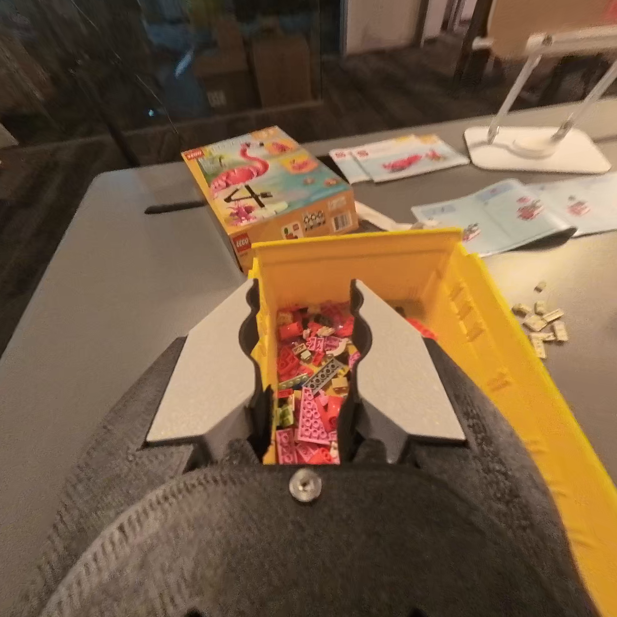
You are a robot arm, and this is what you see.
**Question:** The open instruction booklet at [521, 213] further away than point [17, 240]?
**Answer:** no

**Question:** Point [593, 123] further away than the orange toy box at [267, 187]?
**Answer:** yes

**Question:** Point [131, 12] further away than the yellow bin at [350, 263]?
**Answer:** yes

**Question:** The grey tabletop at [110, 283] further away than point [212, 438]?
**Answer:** yes

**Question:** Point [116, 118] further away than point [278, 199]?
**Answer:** yes

